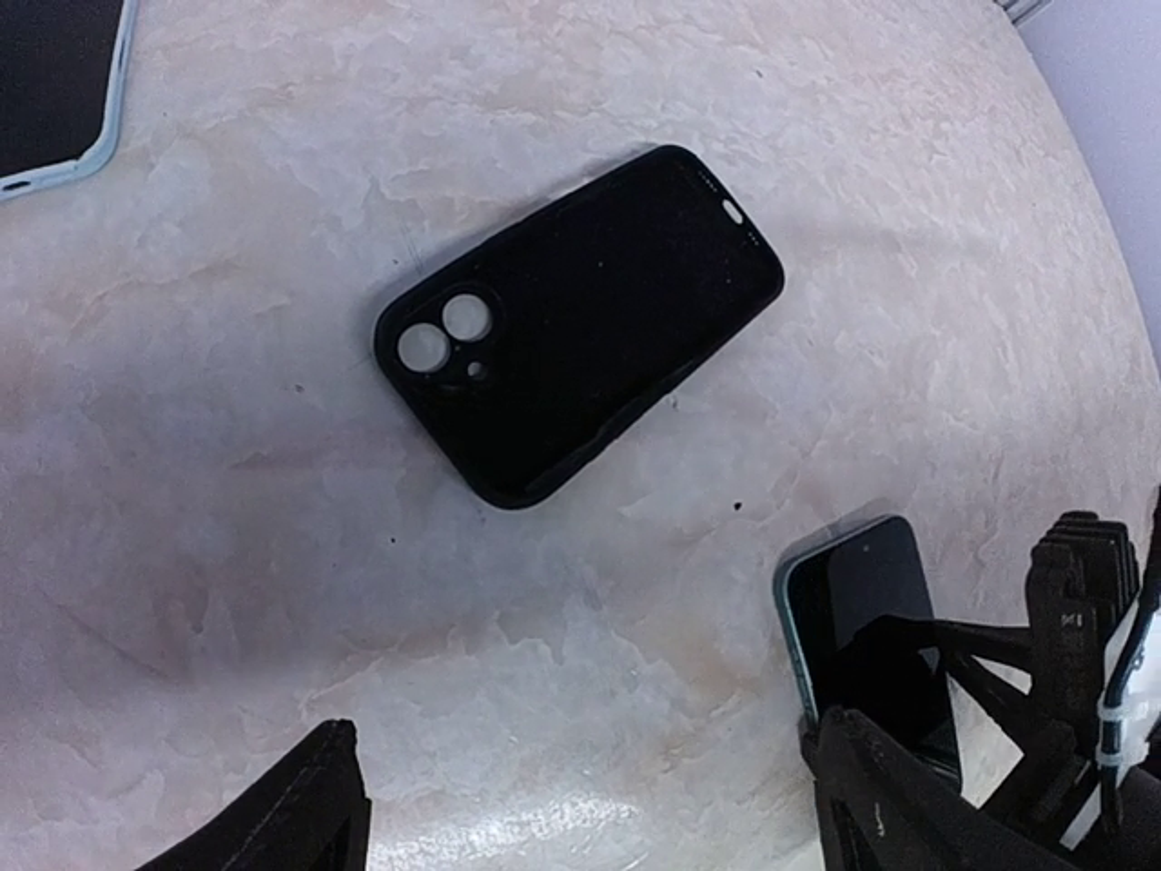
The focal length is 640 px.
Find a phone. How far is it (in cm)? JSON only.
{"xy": [546, 340], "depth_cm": 20.8}
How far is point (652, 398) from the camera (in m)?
0.214
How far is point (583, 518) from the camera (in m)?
0.204
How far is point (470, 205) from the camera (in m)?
0.213
